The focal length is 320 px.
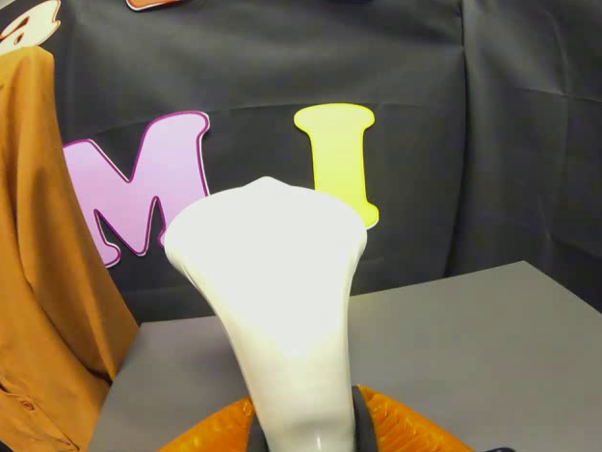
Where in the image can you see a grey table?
(518, 355)

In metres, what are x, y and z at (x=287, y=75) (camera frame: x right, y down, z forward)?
(-0.031, -0.360, 0.587)

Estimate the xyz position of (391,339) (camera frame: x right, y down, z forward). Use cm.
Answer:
(7.9, 11.2, 24.9)

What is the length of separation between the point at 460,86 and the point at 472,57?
117mm

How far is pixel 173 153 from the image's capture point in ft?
1.871

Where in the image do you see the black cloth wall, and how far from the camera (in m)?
(557, 144), 0.541 m

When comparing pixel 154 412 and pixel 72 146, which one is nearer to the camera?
pixel 154 412

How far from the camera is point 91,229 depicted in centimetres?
55.6

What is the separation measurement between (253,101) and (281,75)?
0.088 meters

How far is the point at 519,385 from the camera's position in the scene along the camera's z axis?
0.169 m

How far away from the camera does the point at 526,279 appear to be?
0.998 ft

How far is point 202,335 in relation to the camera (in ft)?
0.973

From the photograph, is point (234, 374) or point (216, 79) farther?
point (216, 79)

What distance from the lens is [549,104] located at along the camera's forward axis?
20.85 inches

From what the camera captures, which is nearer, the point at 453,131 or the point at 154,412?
the point at 154,412

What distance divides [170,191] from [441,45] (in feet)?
2.511

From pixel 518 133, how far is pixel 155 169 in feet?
2.725

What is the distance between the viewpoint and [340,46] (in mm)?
589

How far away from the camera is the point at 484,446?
0.414 ft

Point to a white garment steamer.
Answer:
[287,326]
